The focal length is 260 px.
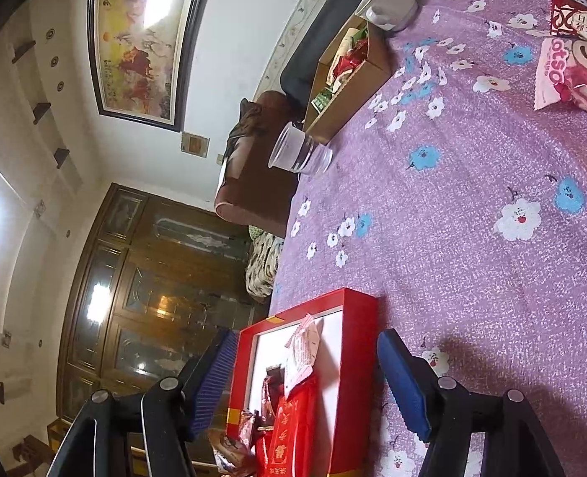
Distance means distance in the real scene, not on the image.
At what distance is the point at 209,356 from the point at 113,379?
11.116 ft

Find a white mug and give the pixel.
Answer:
[389,3]

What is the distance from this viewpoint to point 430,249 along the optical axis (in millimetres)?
140

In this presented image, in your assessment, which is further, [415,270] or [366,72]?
[366,72]

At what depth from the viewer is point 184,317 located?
9.254 ft

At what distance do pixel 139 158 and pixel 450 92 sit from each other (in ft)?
10.800

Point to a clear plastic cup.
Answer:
(298, 154)

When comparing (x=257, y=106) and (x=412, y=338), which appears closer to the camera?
(x=412, y=338)

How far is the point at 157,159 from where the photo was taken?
2619 mm

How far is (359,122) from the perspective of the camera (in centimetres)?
29.9

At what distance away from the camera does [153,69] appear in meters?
1.503

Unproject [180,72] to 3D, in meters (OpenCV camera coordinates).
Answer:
(-0.873, -1.305, 1.554)

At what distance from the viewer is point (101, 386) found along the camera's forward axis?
2.074 metres

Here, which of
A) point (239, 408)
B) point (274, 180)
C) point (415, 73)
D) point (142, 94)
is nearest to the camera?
point (415, 73)

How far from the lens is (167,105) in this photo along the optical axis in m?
1.876

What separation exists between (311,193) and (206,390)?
32.1 cm

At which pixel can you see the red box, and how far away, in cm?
[356,395], 13.4 cm

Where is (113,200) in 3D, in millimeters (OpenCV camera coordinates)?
(-2505, -595, 2947)

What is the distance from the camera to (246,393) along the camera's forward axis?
1.075 feet

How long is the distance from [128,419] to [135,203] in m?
3.721

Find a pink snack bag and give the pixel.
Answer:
(582, 81)

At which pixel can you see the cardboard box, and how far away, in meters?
(361, 81), 0.275 meters
